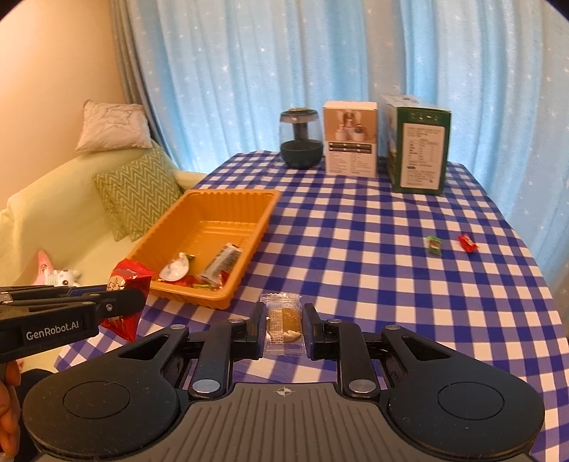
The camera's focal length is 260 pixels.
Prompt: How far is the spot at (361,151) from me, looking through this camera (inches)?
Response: 24.3in.

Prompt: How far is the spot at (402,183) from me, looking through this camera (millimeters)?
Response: 558mm.

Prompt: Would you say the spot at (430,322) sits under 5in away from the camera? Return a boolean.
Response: False

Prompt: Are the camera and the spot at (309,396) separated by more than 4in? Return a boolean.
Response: False

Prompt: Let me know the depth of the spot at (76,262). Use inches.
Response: 42.1in.

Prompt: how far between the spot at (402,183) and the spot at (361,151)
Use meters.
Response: 0.136m.

